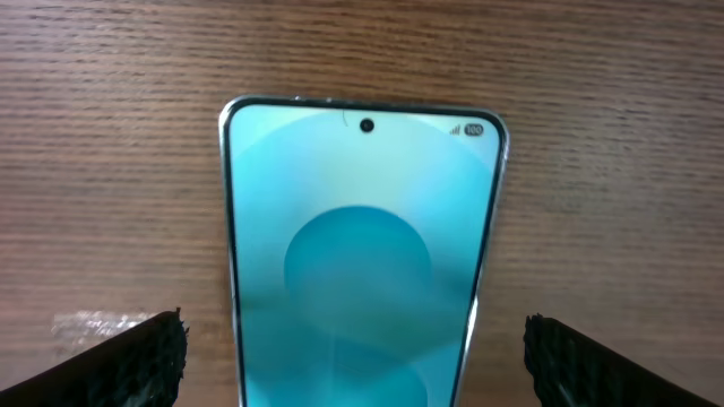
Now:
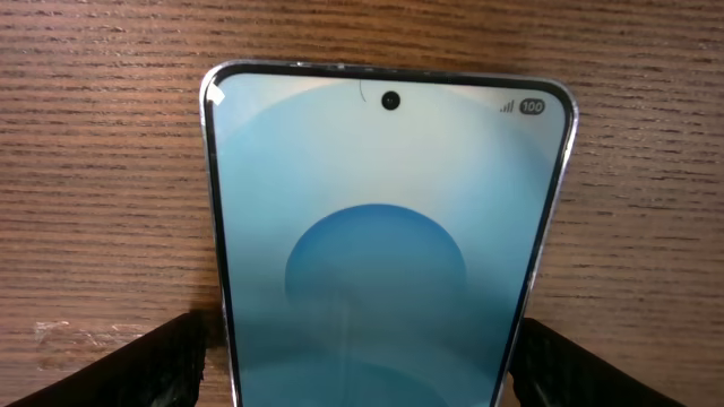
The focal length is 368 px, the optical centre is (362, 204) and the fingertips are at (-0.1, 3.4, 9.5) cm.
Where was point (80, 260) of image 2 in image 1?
[97, 258]
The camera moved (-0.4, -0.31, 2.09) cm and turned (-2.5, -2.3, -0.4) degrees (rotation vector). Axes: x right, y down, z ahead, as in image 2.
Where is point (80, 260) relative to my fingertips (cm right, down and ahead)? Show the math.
In image 1: (97, 258)
Lens distortion: small
Without the rotation = (97, 258) rotated by (2.5, 2.3, 0.4) degrees = (120, 239)
Disparity in x = 120 - 80 = 40 px
Pixels from centre = 120 - 362 = -242 px
Depth = (focal length * move right - pixels from centre * move ahead) / disparity = (368 * (-0.4) - (-242) * 2.09) / 40 = (-147.2 - (-505.78)) / 40 = 358.58 / 40 = 9.0 cm
Right of the camera = (x - centre x) * depth / focal length = (80 - 362) * 9.0 / 368 = -6.9 cm
Down from the camera = (y - centre y) * depth / focal length = (260 - 204) * 9.0 / 368 = 1.4 cm
Offset = (right, down, depth) - fingertips = (-6.9, 1.4, 9.0) - (-0.1, 3.4, 9.5) = (-6.8, -2.0, -0.5) cm
Is that point where the fingertips would close? no
